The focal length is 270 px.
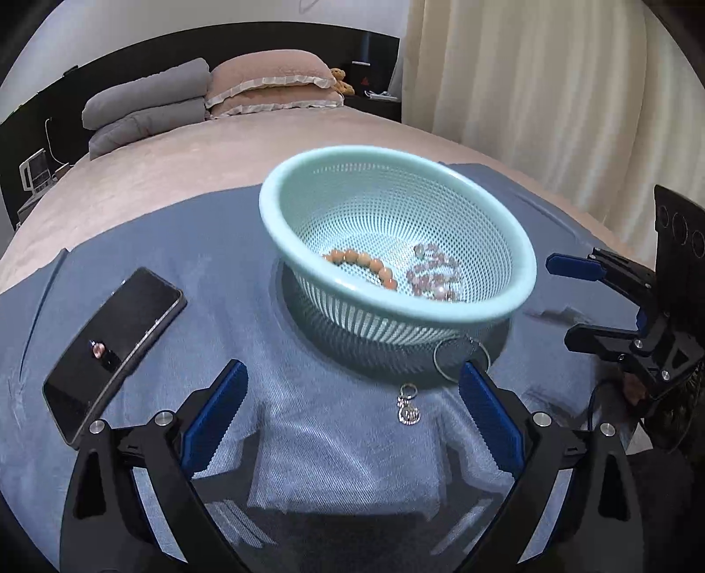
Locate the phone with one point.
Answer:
(110, 348)

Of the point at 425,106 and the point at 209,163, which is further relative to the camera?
the point at 425,106

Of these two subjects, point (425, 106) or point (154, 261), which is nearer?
point (154, 261)

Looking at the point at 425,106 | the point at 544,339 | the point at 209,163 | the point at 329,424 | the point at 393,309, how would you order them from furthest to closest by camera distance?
the point at 425,106 → the point at 209,163 → the point at 544,339 → the point at 329,424 → the point at 393,309

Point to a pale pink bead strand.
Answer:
[434, 275]

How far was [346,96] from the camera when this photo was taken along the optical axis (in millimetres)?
1292

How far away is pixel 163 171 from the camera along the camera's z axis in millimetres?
424

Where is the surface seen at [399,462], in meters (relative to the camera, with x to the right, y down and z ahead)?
(0.029, 0.103, 0.133)

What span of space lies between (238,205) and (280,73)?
108.0 cm

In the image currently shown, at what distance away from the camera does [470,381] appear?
9.4cm

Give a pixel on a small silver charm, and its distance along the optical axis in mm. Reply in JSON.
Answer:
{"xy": [409, 404], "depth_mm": 161}

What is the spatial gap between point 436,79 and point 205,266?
1.564 metres

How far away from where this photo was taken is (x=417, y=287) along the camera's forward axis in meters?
0.242

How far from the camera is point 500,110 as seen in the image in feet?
3.003

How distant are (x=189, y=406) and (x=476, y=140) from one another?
146.3 centimetres

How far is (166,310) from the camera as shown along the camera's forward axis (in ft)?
0.590

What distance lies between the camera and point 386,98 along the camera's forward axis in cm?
137.6

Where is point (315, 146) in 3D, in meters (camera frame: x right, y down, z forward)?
(-0.078, -0.306, 0.537)

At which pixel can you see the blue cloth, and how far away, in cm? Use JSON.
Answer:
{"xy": [331, 463], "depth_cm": 12.9}

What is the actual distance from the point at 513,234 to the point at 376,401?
0.173m

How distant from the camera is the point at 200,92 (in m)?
0.811
